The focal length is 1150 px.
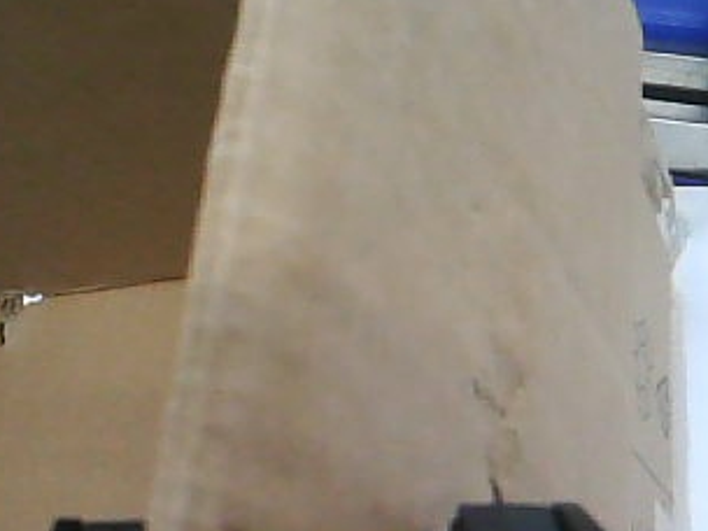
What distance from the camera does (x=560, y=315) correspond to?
159 mm

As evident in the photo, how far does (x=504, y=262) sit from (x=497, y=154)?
12 mm

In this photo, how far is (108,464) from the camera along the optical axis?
0.378 meters

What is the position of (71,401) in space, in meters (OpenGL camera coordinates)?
(-0.095, -0.046, -0.385)

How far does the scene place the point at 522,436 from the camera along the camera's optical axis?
139 millimetres

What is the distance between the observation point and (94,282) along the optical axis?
1.227 feet

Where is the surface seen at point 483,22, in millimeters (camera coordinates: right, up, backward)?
(14, 27, -130)

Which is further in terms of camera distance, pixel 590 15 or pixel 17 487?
pixel 17 487

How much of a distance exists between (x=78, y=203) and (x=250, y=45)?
0.255 meters

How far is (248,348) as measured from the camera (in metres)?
0.082

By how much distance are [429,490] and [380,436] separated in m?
0.012

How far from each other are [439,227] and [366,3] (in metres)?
0.024

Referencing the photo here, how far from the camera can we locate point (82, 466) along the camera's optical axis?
1.241 feet

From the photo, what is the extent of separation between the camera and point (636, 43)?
218 mm

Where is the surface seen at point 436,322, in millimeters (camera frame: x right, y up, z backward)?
(8, -6, -113)

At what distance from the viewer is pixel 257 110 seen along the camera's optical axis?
0.088 meters

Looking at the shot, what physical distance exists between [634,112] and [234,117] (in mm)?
141

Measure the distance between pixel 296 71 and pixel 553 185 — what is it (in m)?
0.074

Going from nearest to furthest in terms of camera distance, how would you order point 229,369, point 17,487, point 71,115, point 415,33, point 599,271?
point 229,369 < point 415,33 < point 599,271 < point 71,115 < point 17,487

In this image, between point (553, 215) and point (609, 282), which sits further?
point (609, 282)

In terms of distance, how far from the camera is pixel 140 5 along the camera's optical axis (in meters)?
0.245

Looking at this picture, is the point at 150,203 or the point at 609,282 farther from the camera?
the point at 150,203

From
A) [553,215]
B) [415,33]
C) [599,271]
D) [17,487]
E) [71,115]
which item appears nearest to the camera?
[415,33]
